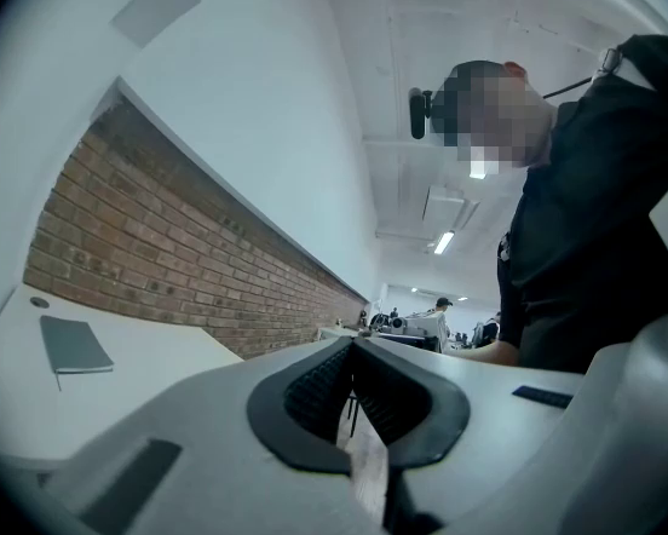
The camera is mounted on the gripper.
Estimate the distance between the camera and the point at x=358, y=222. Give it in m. 2.62
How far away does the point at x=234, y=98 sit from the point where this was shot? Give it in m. 0.53
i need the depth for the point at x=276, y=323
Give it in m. 1.47
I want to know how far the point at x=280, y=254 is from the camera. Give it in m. 1.36
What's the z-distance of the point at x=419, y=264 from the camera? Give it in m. 4.84
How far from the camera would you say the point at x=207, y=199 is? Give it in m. 0.74
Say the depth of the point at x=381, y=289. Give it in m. 5.04
